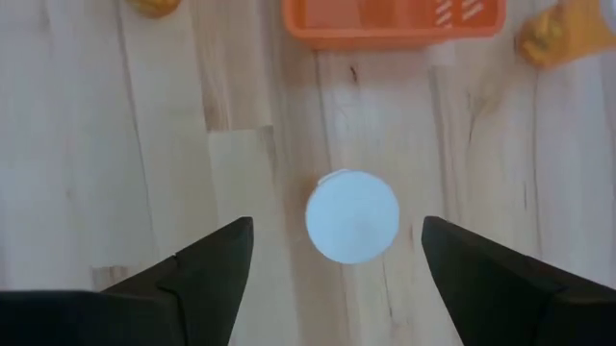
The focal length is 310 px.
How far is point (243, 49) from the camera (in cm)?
20.5
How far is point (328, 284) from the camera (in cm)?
21.7
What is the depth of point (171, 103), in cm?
20.3
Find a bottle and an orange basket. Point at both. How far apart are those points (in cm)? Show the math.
Bottle: at (570, 33), depth ≈ 18.9 cm
Orange basket: at (320, 14), depth ≈ 20.5 cm
Gap across the image ≈ 15.3 cm
Depth gap = 20.5 − 18.9 = 1.6 cm
Straight-line distance = √(gap across the image² + depth gap²) = √(15.3² + 1.6²) = 15.4 cm
